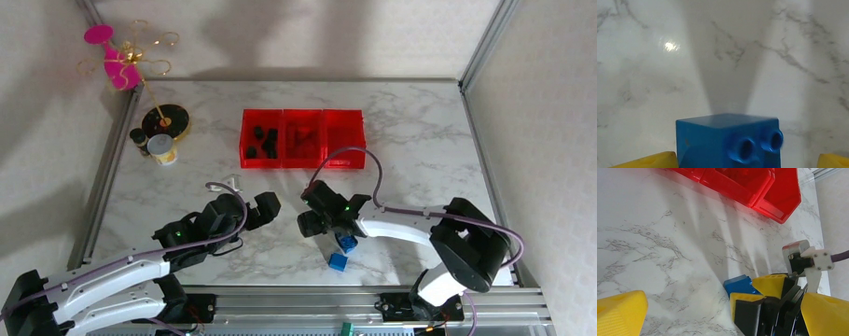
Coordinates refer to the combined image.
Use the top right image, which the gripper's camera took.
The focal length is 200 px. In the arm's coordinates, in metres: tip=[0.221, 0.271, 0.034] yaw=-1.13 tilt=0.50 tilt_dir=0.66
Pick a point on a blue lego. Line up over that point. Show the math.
Blue lego: at (728, 158)
Where the gripper would land: (747, 163)
Error right in the picture ≈ -0.004 m
Error up in the picture ≈ 0.010 m
Picture right, in the arm's axes = (cos(yaw), sin(yaw)) = (cos(-1.13), sin(-1.13)) = (0.427, -0.904)
Picture up, in the arm's axes = (-sin(yaw), cos(yaw)) = (0.904, 0.427)
Move = error right * picture right + error up * picture up = -0.004 * (0.427, -0.904) + 0.010 * (0.904, 0.427) = (0.007, 0.008) m
Goal = tip + move = (0.221, 0.271) + (0.007, 0.008) = (0.228, 0.279) m
Distance to move = sqrt(0.007^2 + 0.008^2) = 0.011 m
Lined up already (within 0.02 m)? 0.011 < 0.02, so yes
